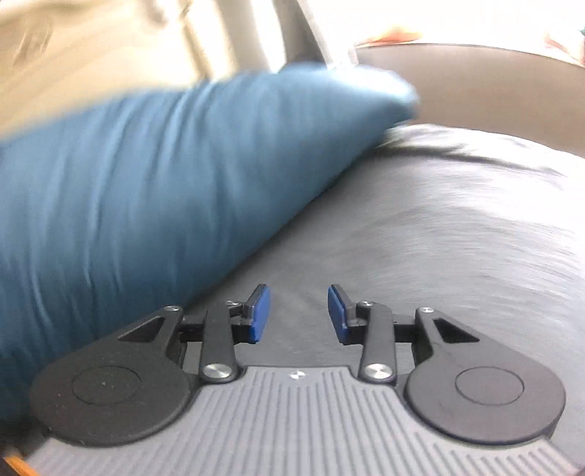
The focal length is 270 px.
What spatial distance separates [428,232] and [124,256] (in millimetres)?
343

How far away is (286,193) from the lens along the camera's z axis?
28.5 centimetres

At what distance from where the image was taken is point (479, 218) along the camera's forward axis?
0.297 metres

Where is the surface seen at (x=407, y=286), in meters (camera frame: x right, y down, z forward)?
(0.112, 0.048, 0.261)

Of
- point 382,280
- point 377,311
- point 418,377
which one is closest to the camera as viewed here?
point 418,377

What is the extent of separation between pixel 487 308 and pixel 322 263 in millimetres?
192

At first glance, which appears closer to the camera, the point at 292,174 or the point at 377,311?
the point at 377,311

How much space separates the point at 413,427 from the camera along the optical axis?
0.151 ft

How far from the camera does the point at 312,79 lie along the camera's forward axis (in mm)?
347

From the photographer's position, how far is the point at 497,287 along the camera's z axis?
0.723 ft

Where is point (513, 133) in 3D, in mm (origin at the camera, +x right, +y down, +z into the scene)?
(878, -432, 789)

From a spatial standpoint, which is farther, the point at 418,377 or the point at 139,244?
the point at 139,244

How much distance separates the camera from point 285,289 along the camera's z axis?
1.001 ft

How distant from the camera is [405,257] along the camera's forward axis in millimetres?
291

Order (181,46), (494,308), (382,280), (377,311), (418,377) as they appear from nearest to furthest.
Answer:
(418,377)
(377,311)
(494,308)
(382,280)
(181,46)

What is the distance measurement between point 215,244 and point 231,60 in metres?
0.940

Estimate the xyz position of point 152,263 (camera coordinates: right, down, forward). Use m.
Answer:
(-0.140, 0.023, 0.237)

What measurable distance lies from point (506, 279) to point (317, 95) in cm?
32.1

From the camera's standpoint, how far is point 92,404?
4.4 cm

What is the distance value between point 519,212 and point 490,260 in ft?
0.365

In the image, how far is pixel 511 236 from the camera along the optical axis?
0.258 meters

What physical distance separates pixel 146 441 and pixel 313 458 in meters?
0.035

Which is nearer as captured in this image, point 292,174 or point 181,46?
point 292,174
